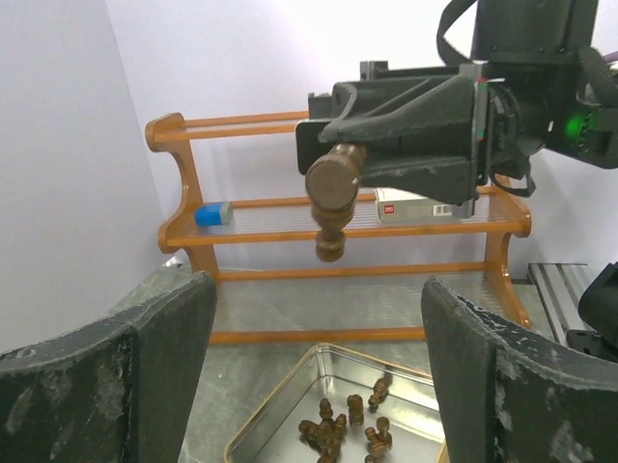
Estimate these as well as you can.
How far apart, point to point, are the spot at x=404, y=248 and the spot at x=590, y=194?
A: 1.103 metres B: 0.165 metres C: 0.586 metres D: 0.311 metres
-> D: 0.311 metres
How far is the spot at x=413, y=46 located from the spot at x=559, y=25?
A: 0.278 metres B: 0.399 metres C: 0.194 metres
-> B: 0.399 metres
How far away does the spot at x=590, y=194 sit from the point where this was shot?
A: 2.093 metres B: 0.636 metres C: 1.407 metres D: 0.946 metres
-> B: 0.636 metres
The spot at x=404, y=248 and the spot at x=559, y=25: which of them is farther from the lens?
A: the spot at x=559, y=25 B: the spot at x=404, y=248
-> B: the spot at x=404, y=248
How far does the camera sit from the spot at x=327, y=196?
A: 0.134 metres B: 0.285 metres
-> A: 0.134 metres
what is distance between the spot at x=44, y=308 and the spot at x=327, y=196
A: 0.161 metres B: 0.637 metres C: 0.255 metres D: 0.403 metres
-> B: 0.637 metres
